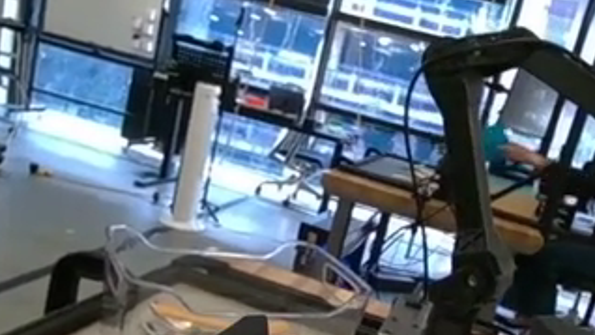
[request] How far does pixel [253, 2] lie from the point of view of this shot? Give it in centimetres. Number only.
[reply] 487.7
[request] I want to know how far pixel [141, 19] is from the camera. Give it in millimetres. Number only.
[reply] 4994
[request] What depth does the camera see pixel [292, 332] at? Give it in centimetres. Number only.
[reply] 63.8
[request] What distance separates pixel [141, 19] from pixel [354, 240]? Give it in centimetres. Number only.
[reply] 319.1
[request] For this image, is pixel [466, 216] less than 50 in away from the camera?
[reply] yes
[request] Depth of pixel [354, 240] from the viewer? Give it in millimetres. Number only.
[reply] 2547
